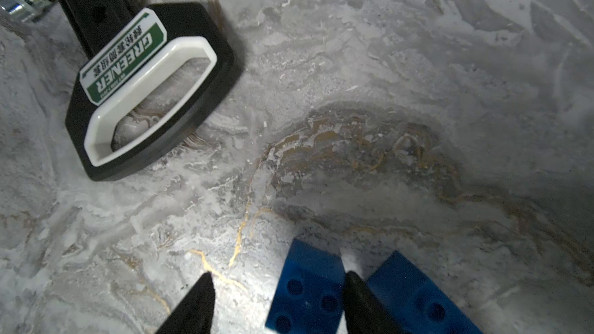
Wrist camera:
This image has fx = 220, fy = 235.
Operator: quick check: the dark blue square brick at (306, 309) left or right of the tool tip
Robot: Right.
